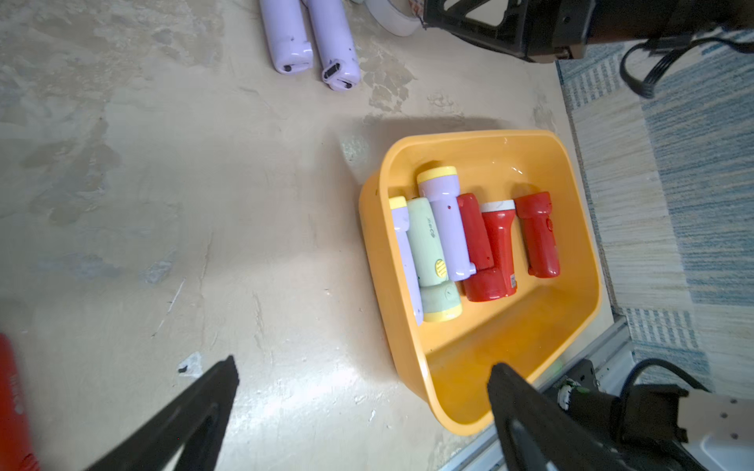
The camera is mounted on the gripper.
Move the jaws to point at the lilac flashlight at pixel <438, 180>: how far each way?
A) right 7.9 cm / up 0.2 cm B) left 7.9 cm / up 0.2 cm
Answer: A
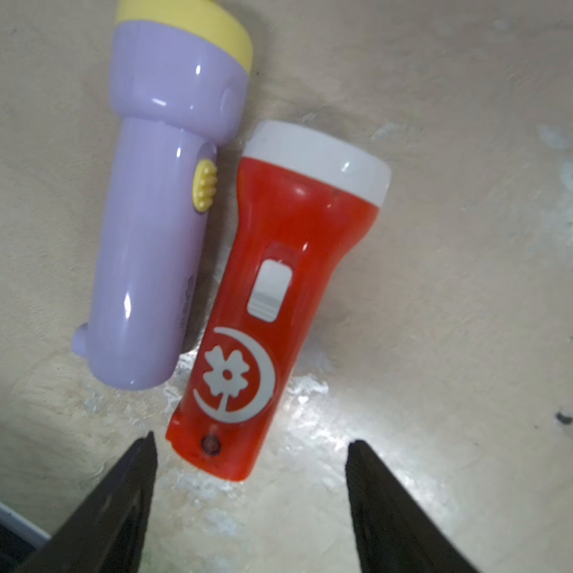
Move the jaws to point at the white flower emblem at pixel <231, 366>: how far each way in centimetres?
Answer: left 0.8 cm / up 1.5 cm
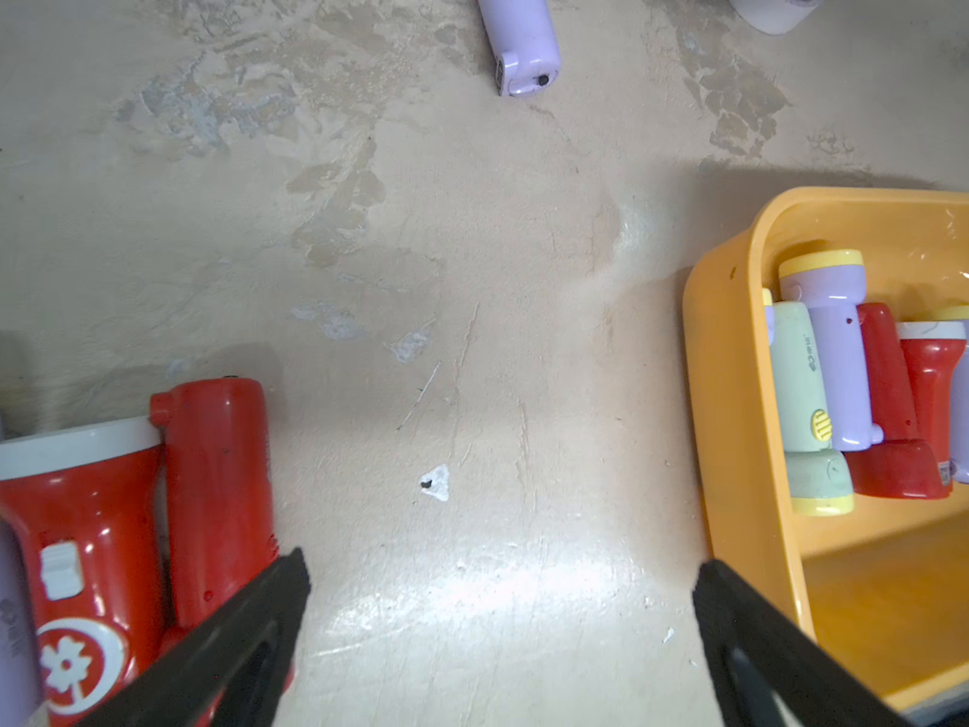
Move the jaws to point at the white flower emblem at pixel <68, 664>: how far each way?
A) left 15.2 cm / down 6.6 cm B) right 15.2 cm / up 6.6 cm C) right 15.2 cm / down 6.6 cm D) left 15.2 cm / up 6.6 cm
Answer: A
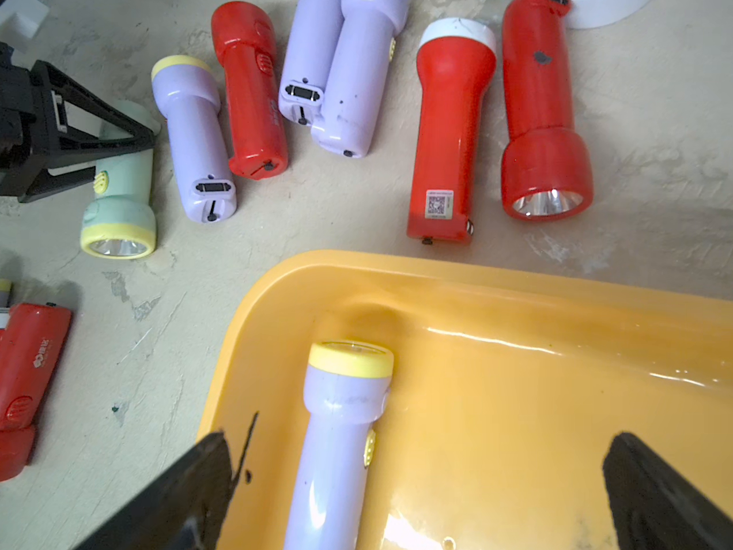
Move the jaws to point at the red flashlight at pixel <547, 165>: how far each way?
A) right 6.0 cm / up 3.4 cm B) left 6.0 cm / up 3.4 cm C) right 6.0 cm / down 3.4 cm D) left 6.0 cm / down 3.4 cm
Answer: A
